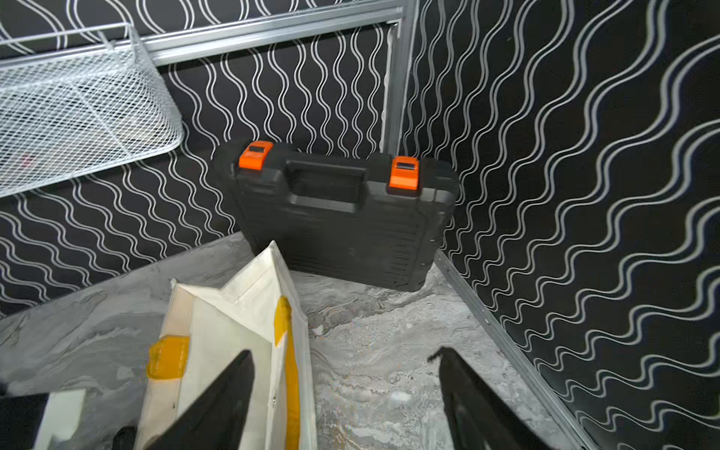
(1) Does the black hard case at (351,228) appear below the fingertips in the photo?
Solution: no
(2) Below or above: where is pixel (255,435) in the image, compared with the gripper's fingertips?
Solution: below
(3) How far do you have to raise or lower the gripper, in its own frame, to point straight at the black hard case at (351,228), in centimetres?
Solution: 10.7 down
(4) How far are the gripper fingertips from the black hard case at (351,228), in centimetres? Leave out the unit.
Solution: 32.0
